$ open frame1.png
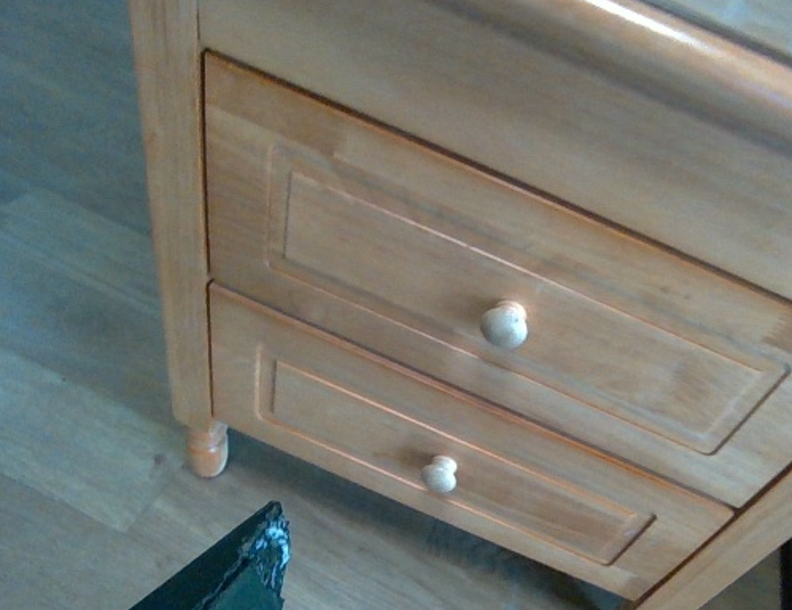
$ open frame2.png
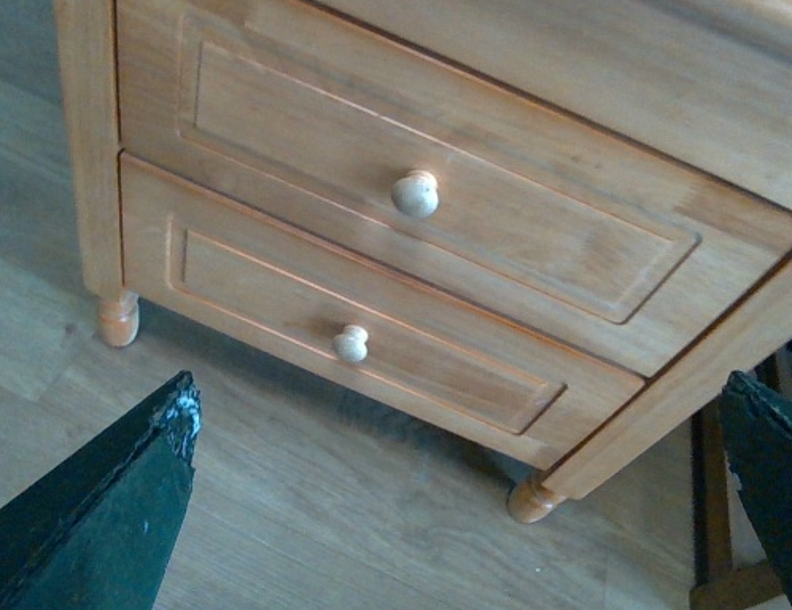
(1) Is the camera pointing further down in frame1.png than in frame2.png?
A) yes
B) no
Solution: B
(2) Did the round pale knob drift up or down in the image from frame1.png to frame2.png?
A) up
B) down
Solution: A
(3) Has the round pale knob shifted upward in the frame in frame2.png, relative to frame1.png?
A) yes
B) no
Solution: A
